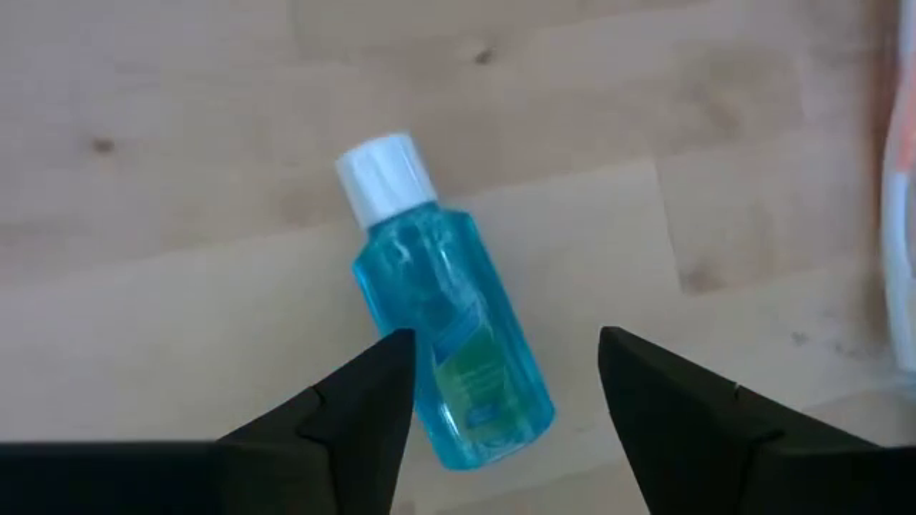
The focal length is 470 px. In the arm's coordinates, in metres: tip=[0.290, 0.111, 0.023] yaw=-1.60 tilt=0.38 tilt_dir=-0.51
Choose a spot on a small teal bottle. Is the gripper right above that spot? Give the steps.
Small teal bottle: pixel (447, 328)
Spot straight below the gripper: (487, 331)
Offset right in the picture ≈ -0.011 m
Offset up in the picture ≈ 0.002 m
Picture right, in the arm's axes = (cos(yaw), sin(yaw)) = (cos(-1.60), sin(-1.60)) = (-0.029, -1.000)
Picture up, in the arm's axes = (-sin(yaw), cos(yaw)) = (1.000, -0.029)
Move = offset right × picture right + offset up × picture up = -0.011 × (-0.029, -1.000) + 0.002 × (1.000, -0.029) = (0.002, 0.011) m
Target = tip + move = (0.290, 0.111) + (0.002, 0.011) = (0.292, 0.122) m
Length of the move = √(0.002² + 0.011²) = 0.011 m
Lined up (within 0.02 m)? 0.011 < 0.02, so yes
